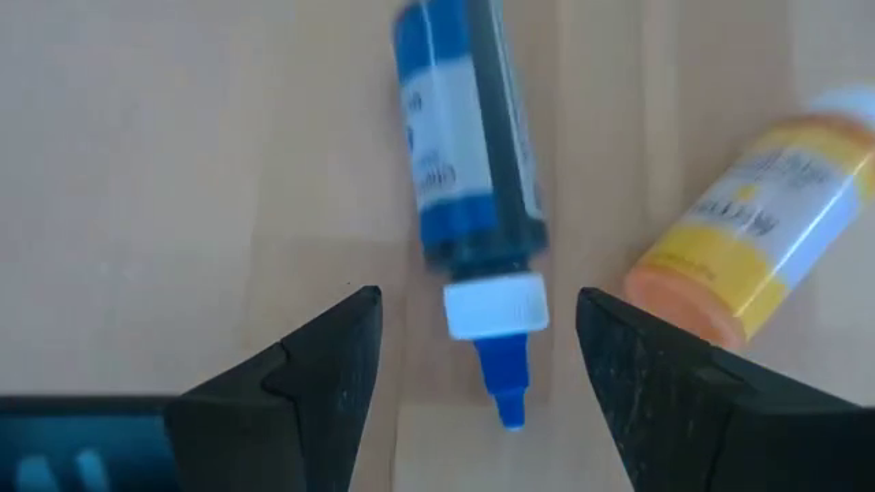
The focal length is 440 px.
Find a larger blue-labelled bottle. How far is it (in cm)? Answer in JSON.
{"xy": [472, 157], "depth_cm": 11.5}
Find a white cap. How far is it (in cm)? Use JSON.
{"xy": [496, 306], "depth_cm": 11.2}
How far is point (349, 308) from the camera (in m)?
0.095
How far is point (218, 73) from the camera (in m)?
0.146
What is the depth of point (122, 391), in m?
0.126
